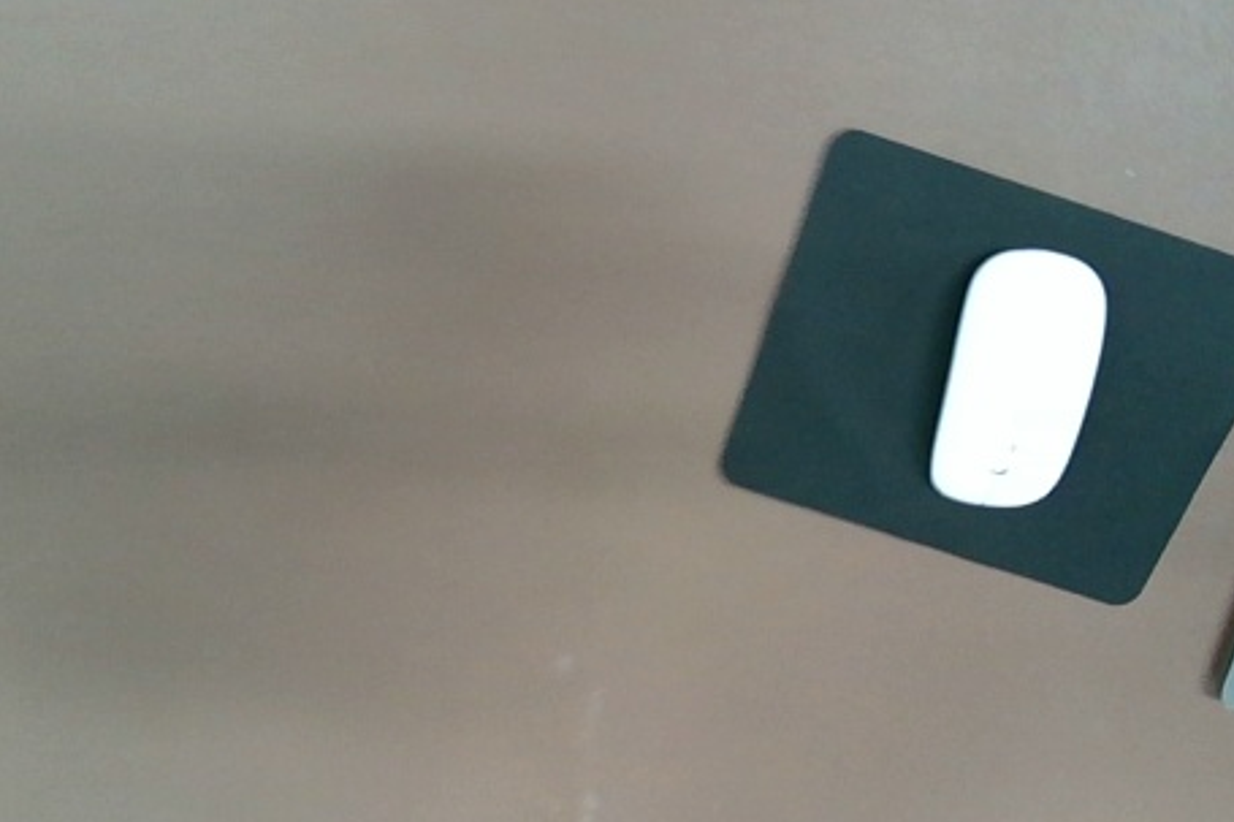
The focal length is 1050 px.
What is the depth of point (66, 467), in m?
0.51
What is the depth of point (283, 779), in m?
0.58
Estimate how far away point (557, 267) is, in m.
0.45
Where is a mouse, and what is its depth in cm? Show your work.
Pixel: (1031, 335)
Edge pixels: (993, 504), (1049, 250)
Apparent size = √((1049 − 993)² + (504 − 250)²) = 260 px
Physical size ≈ 10.8 cm
Distance = focal length × physical size / apparent size = 1050 × 10.8 / 260 = 43.6 cm
